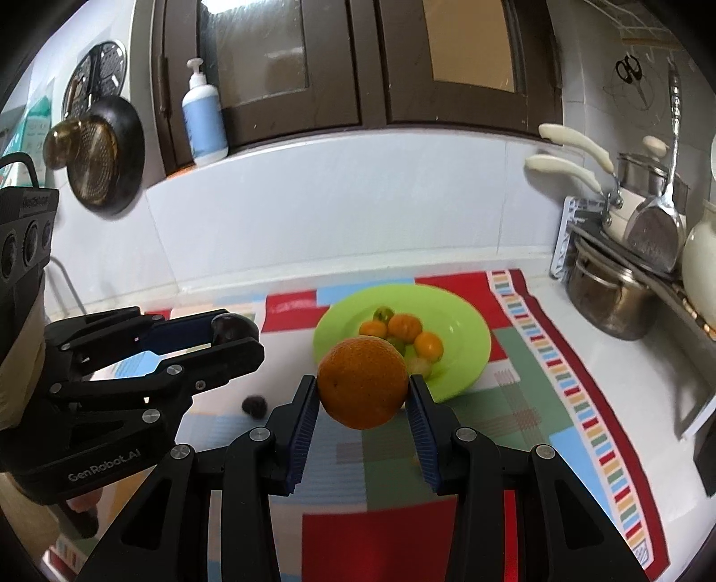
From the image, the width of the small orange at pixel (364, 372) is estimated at four centimetres.
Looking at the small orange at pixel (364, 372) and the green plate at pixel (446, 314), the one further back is the green plate.
